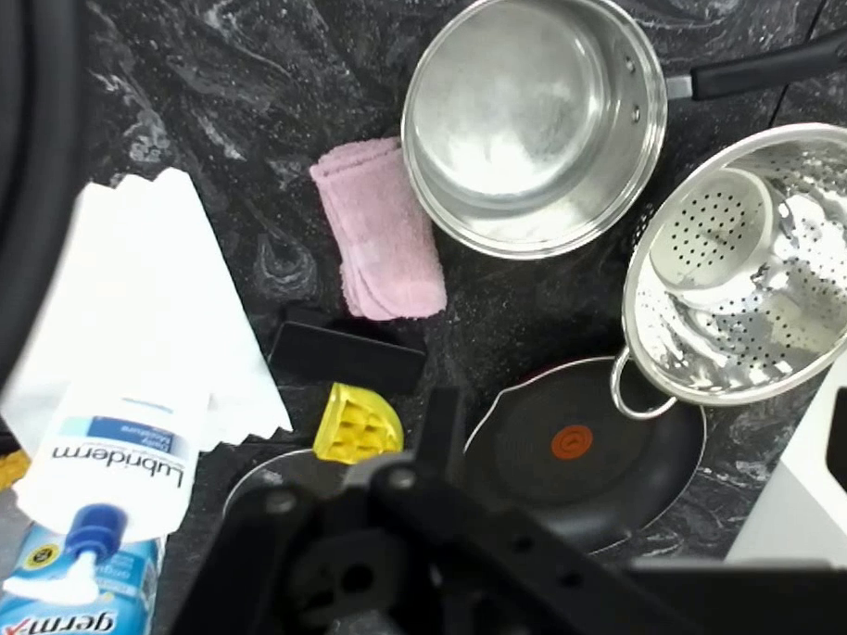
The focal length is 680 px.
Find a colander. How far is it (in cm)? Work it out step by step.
Position in the image: (831, 250)
Opposite edges: (701, 404), (828, 125)
Size in pixels = √((828 - 701)² + (404 - 125)²) = 307 px
True size ≈ 24.2 cm
Depth = focal length × true size / size in pixels = 680 × 24.2 / 307 = 53.6 cm
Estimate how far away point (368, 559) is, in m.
0.113
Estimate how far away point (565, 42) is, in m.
0.500
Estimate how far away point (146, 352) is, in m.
0.547
